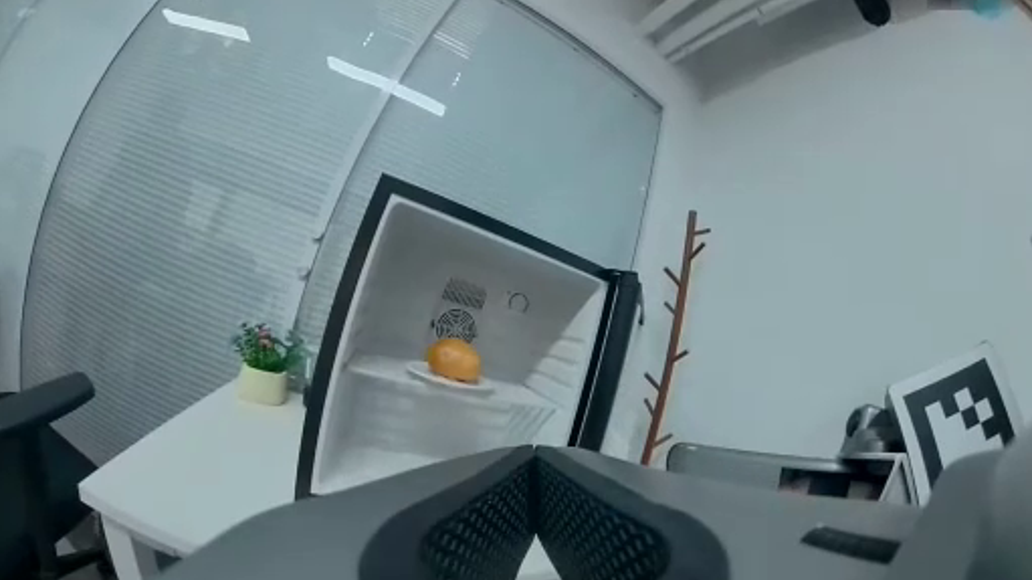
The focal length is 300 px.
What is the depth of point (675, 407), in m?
1.096
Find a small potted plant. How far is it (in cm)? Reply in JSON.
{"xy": [265, 354], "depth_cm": 55.2}
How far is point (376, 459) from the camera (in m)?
0.438
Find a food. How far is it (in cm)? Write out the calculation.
Location: (449, 356)
Edges: (427, 352), (480, 365)
Apparent size = √((480 - 427)² + (365 - 352)²) = 55 px
Real size ≈ 8.8 cm
Distance = focal length × real size / apparent size = 300 × 8.8 / 55 = 48.0 cm
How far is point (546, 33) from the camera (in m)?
1.046
